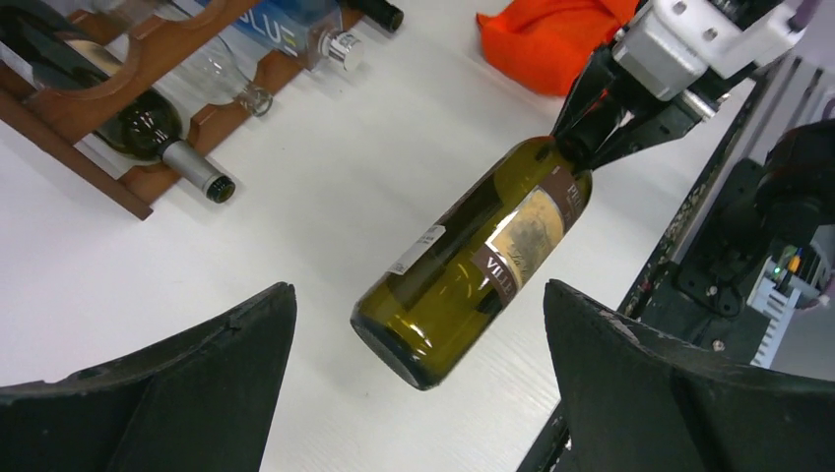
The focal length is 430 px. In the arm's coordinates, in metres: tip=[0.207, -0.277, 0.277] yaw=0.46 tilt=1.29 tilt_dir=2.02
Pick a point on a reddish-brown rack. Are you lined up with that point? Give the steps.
Reddish-brown rack: pixel (53, 115)
Spot straight below the gripper: (414, 339)
Offset right in the image ≈ -0.266 m
Offset up in the image ≈ 0.164 m
Image right, in the arm's axes = (cos(yaw), sin(yaw)) = (cos(0.46), sin(0.46)) = (0.896, 0.444)
Image up, in the arm's axes = (-sin(yaw), cos(yaw)) = (-0.444, 0.896)
Move = offset right × image right + offset up × image up = -0.266 × (0.896, 0.444) + 0.164 × (-0.444, 0.896) = (-0.311, 0.029) m
New position = tip + move = (0.207, -0.277) + (-0.311, 0.029) = (-0.104, -0.248) m
Distance to move = √((-0.311)² + 0.029²) = 0.312 m
Lined up (within 0.02 m)? 0.312 ≥ 0.02, so no
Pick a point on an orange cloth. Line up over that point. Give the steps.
Orange cloth: pixel (544, 36)
Spot straight below the gripper: (414, 339)
Offset right in the image ≈ 0.145 m
Offset up in the image ≈ 0.348 m
Image right, in the arm's axes = (cos(yaw), sin(yaw)) = (cos(0.46), sin(0.46)) = (0.896, 0.444)
Image up, in the arm's axes = (-sin(yaw), cos(yaw)) = (-0.444, 0.896)
Move = offset right × image right + offset up × image up = 0.145 × (0.896, 0.444) + 0.348 × (-0.444, 0.896) = (-0.025, 0.376) m
New position = tip + move = (0.207, -0.277) + (-0.025, 0.376) = (0.182, 0.099) m
Distance to move = √((-0.025)² + 0.376²) = 0.377 m
Already lined up (within 0.02 m)? 0.377 ≥ 0.02, so no
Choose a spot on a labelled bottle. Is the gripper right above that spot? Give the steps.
Labelled bottle: pixel (293, 27)
Spot straight below the gripper: (414, 339)
Offset right in the image ≈ -0.124 m
Offset up in the image ≈ 0.327 m
Image right, in the arm's axes = (cos(yaw), sin(yaw)) = (cos(0.46), sin(0.46)) = (0.896, 0.444)
Image up, in the arm's axes = (-sin(yaw), cos(yaw)) = (-0.444, 0.896)
Move = offset right × image right + offset up × image up = -0.124 × (0.896, 0.444) + 0.327 × (-0.444, 0.896) = (-0.256, 0.238) m
New position = tip + move = (0.207, -0.277) + (-0.256, 0.238) = (-0.049, -0.039) m
Distance to move = √((-0.256)² + 0.238²) = 0.350 m
Lined up (within 0.02 m)? 0.350 ≥ 0.02, so no
